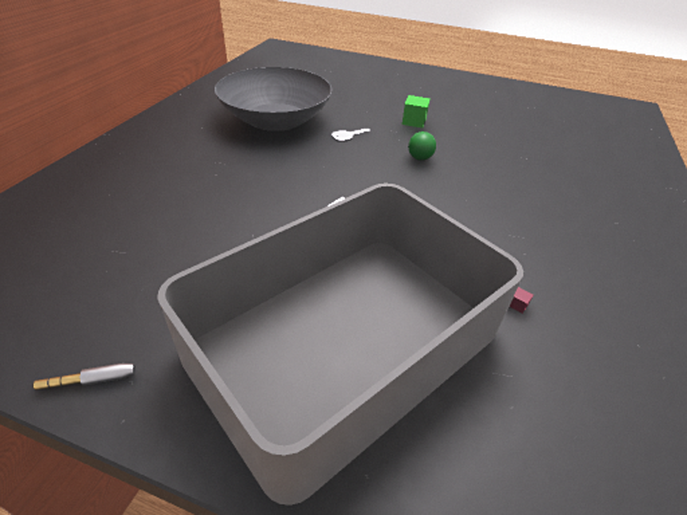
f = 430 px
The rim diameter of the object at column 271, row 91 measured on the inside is 15.4 centimetres.
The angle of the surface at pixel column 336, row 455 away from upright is 0 degrees.
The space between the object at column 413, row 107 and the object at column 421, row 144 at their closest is 7.0 centimetres.
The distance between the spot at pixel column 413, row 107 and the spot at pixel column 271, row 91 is 21.3 centimetres.
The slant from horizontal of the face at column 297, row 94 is 42 degrees.
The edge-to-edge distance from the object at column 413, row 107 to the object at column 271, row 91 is 10.2 centimetres.
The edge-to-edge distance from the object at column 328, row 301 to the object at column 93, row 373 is 3.0 centimetres.
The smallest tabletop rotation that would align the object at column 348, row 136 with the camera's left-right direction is 30 degrees.
